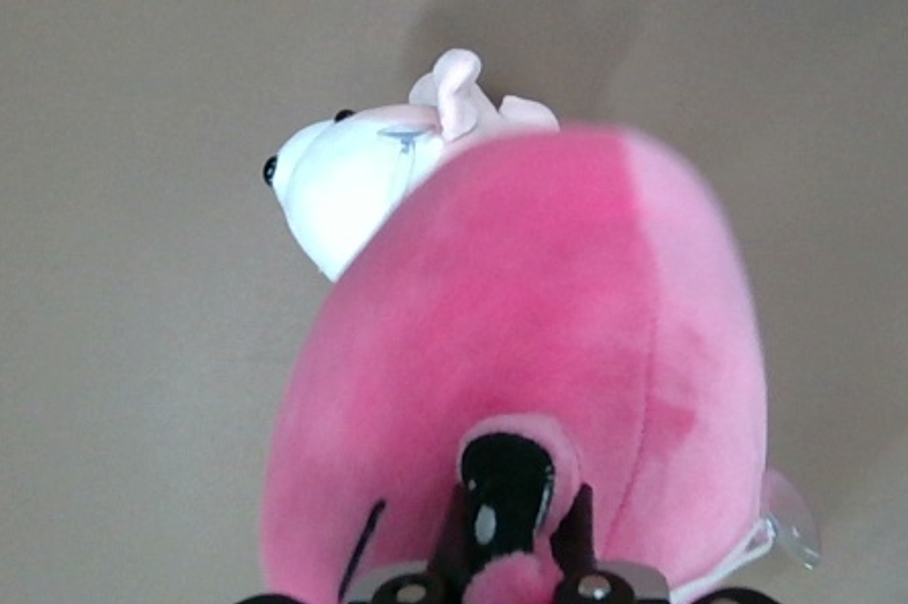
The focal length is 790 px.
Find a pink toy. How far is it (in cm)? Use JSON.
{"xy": [552, 297], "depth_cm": 19.2}
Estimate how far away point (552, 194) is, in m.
0.213
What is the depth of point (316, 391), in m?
0.211
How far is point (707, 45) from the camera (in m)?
0.489
